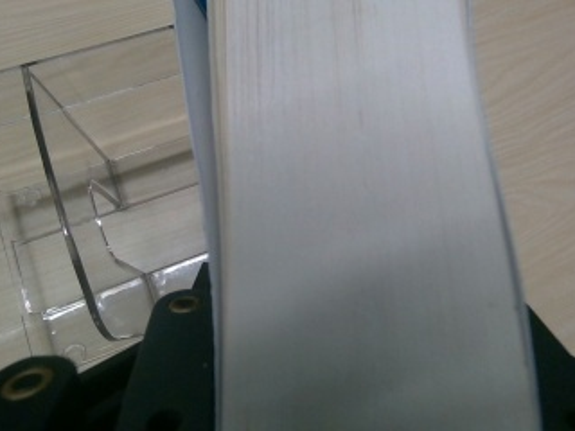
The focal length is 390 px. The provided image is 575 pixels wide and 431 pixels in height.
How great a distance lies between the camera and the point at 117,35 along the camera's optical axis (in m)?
0.339

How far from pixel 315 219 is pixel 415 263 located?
1.8 centimetres

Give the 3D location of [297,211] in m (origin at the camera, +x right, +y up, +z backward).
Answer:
(0.002, 0.001, -0.065)

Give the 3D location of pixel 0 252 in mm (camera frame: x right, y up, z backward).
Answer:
(-214, -27, -285)

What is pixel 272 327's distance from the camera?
0.062m

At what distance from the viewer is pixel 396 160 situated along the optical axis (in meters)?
0.067

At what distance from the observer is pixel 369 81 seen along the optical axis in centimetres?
7.0

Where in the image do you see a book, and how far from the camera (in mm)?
(360, 216), 65 mm

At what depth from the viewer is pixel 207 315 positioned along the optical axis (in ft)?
0.265

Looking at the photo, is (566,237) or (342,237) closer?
(342,237)

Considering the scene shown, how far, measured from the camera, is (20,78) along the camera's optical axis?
194mm

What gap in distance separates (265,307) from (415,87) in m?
0.047

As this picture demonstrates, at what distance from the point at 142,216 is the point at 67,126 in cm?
9.4

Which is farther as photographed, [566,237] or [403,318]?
[566,237]

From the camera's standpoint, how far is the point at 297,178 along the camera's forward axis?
67 millimetres

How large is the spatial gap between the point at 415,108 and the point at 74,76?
0.668ft

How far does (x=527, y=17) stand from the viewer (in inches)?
15.48
